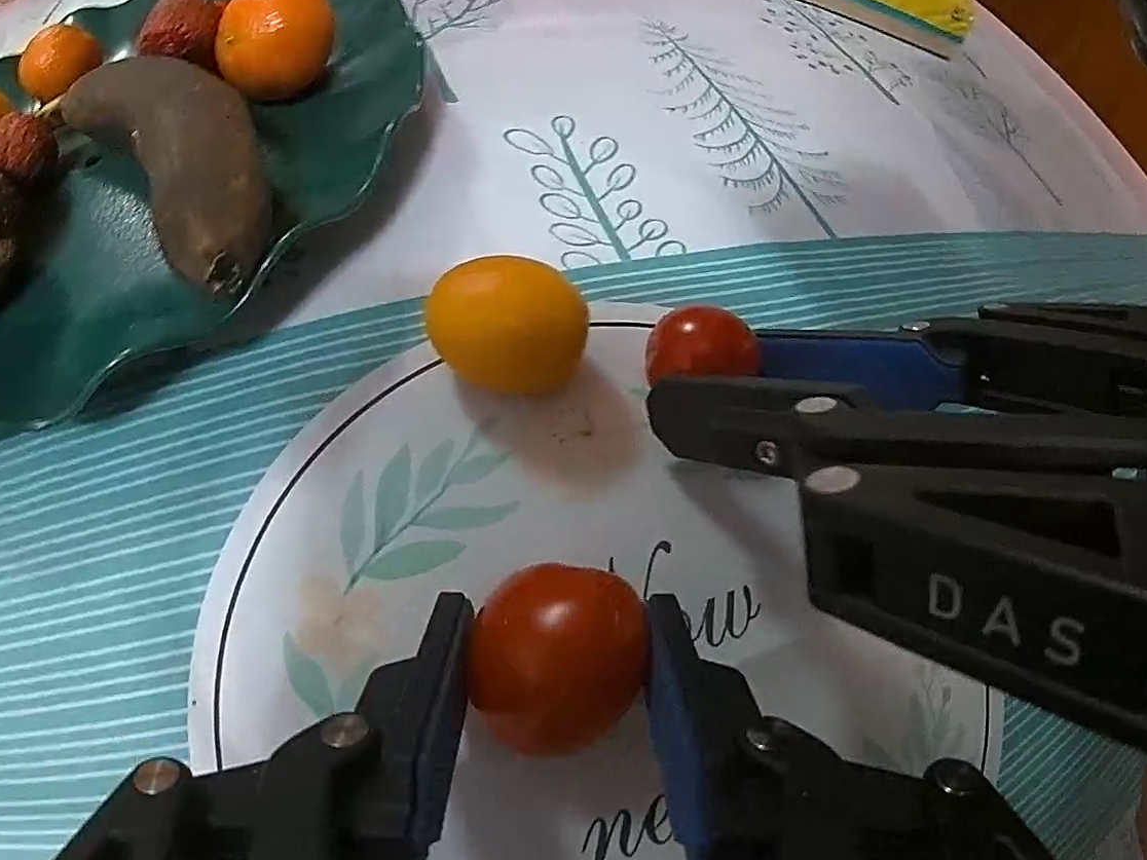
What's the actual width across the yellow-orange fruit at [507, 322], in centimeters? 4 cm
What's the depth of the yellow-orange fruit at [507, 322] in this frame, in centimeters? 13 cm
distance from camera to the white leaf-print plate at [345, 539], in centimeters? 13 cm
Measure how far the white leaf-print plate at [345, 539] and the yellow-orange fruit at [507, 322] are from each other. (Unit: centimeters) 6 cm
